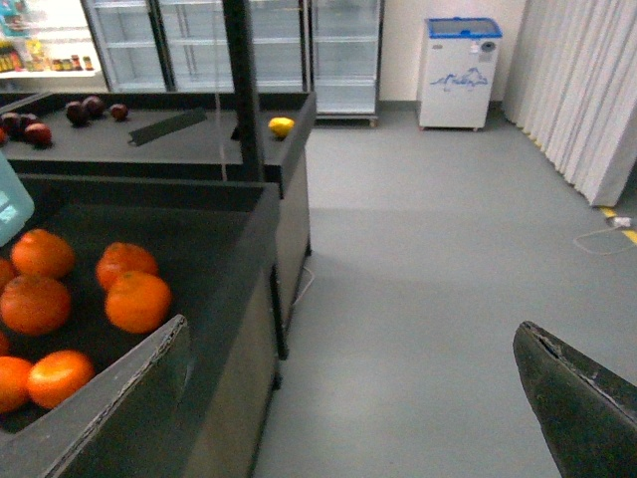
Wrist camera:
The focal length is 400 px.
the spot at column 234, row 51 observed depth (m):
0.792
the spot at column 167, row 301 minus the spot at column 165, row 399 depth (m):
0.582
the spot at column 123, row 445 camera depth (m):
0.073
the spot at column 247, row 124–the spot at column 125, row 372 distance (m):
0.857
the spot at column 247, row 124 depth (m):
0.875
